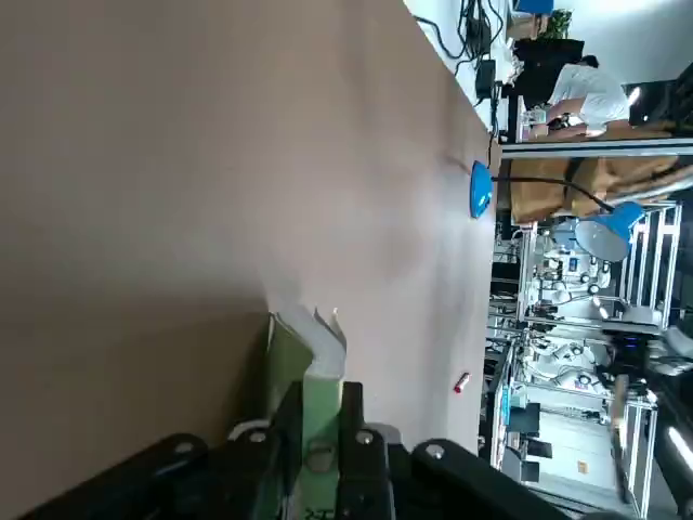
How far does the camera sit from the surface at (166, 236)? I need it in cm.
21.2cm.
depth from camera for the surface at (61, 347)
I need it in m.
0.169m.
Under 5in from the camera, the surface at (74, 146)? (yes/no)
No.
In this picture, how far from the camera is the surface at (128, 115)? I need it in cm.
18.7cm.
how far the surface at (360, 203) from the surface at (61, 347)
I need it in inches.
11.7in.
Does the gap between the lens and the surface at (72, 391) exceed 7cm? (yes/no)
Yes.
